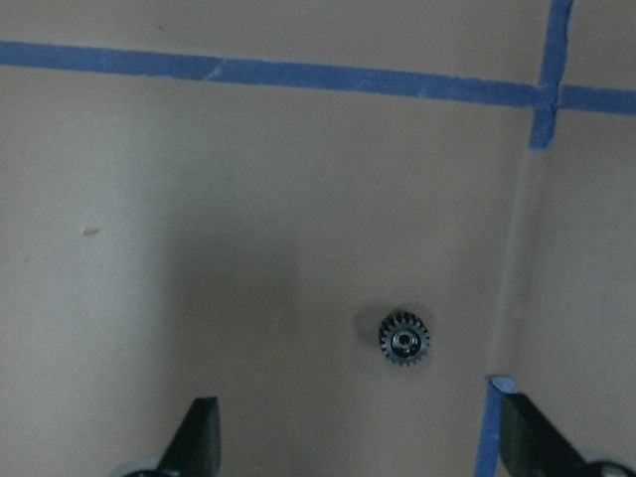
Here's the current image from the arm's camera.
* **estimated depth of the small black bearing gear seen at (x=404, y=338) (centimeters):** 20
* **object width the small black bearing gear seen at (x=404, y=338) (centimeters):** 2
